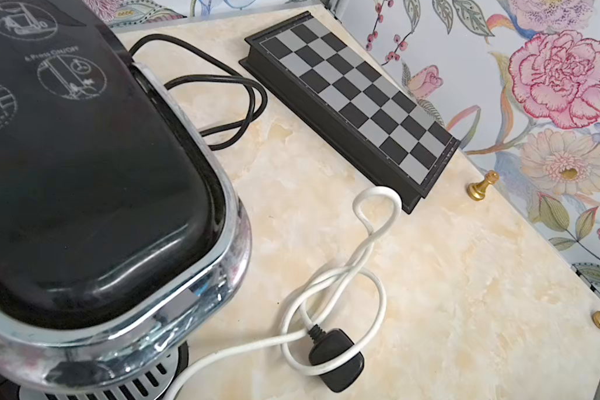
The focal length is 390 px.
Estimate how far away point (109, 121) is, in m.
0.142
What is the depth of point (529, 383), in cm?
46.0
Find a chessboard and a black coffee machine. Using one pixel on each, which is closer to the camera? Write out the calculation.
Chessboard: pixel (382, 131), depth ≈ 54.5 cm
Black coffee machine: pixel (31, 182), depth ≈ 12.2 cm
Compare the depths: 12.2 < 54.5
Closer to the camera: black coffee machine
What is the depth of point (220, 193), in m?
0.154
